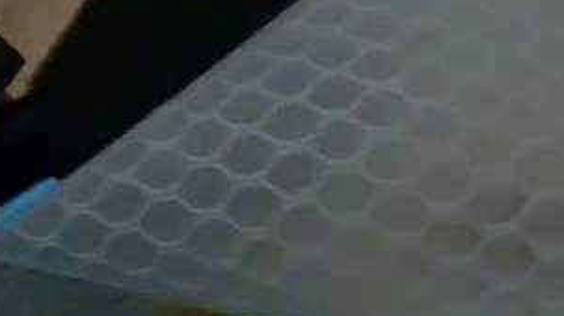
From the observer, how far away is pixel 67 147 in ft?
0.361

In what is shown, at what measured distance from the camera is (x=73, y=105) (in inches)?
4.34

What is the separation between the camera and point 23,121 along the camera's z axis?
117 mm

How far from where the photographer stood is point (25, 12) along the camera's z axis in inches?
13.00
